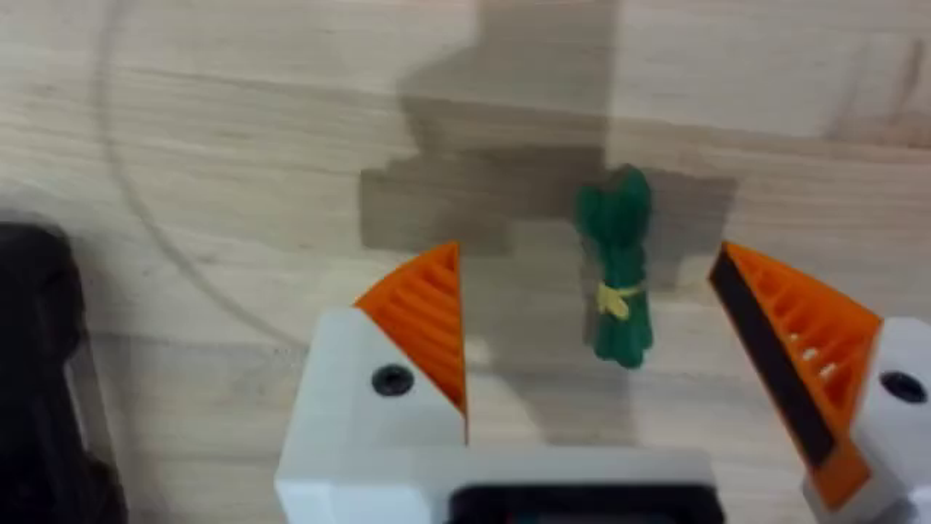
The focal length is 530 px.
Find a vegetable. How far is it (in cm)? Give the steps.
Pixel: (616, 277)
Endpoints: (612, 171), (614, 361)
Size in pixels = √((614 − 612)² + (361 − 171)²) = 190 px
Actual size ≈ 9.4 cm
Depth = focal length × actual size / size in pixels = 530 × 9.4 / 190 = 26.2 cm
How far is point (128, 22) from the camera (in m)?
0.225
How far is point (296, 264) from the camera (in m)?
0.261
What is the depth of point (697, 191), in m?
0.254
